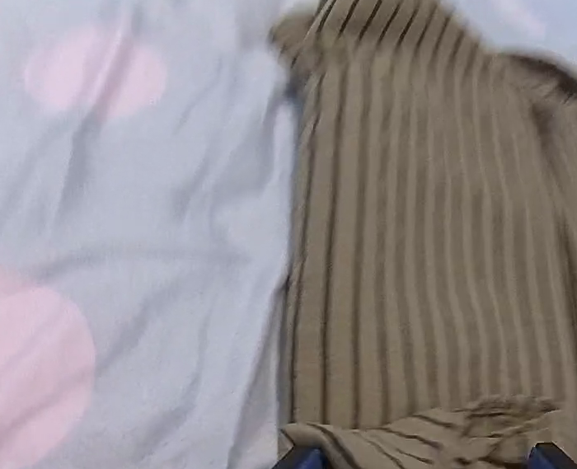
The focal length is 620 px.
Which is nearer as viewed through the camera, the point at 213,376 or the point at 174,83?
the point at 213,376

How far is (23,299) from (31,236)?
25 millimetres

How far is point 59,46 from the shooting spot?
0.871 ft

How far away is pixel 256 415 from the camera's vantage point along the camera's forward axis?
0.666 feet

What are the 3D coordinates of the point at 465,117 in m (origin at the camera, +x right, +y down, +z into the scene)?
(0.090, -0.063, 0.309)

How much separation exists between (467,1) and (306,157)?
319 millimetres

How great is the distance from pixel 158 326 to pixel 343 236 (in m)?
0.078

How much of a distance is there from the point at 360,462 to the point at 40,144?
16.9 centimetres

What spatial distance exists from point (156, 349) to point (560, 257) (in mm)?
196

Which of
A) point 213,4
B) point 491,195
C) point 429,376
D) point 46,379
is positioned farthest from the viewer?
point 213,4

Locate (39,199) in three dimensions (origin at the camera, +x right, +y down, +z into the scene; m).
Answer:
(-0.094, -0.015, 0.217)

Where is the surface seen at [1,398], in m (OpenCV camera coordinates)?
(-0.092, 0.047, 0.173)

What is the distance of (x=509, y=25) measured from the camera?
501mm

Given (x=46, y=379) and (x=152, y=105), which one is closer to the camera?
(x=46, y=379)

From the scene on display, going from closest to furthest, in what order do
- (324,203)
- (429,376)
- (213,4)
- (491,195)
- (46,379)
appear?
(46,379) < (429,376) < (324,203) < (491,195) < (213,4)

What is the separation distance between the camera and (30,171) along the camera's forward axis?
0.730 feet

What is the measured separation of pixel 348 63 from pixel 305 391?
0.558ft

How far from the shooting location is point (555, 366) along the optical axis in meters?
0.239

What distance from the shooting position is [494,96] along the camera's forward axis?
33.0cm

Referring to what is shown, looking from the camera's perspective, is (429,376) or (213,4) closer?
(429,376)

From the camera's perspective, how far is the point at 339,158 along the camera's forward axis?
0.262m

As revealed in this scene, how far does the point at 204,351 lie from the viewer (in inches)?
8.24

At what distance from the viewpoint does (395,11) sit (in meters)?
0.318
